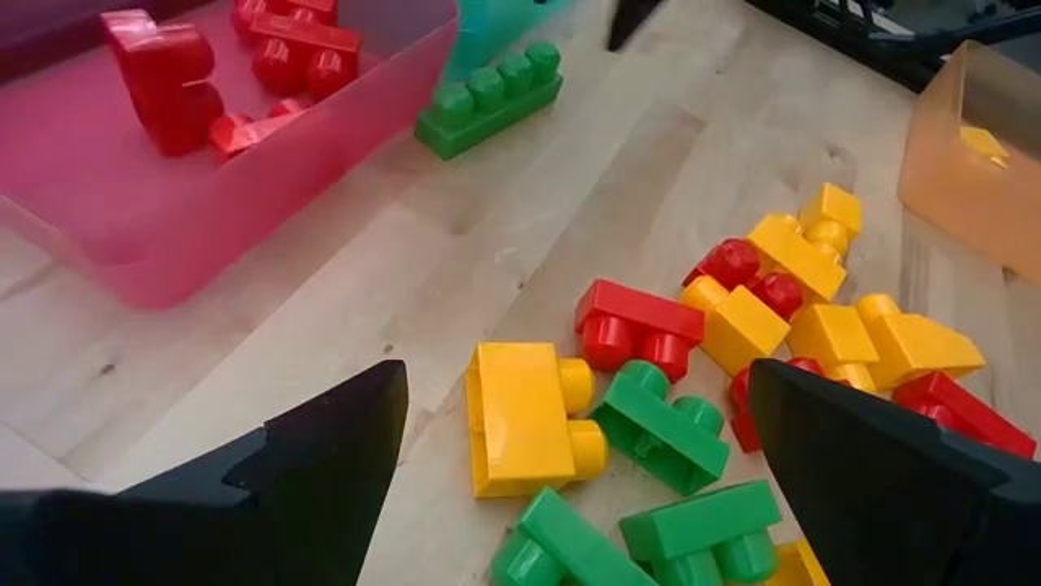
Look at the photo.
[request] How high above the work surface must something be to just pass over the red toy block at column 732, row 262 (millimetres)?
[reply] roughly 35 mm
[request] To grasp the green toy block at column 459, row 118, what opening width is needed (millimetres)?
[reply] roughly 43 mm
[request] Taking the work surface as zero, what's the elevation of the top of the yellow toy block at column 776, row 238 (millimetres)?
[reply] roughly 33 mm
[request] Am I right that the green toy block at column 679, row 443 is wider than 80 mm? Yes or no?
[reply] no
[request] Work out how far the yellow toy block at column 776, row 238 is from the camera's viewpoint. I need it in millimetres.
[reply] roughly 341 mm
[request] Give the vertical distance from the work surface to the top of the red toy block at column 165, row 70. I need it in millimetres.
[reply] roughly 68 mm
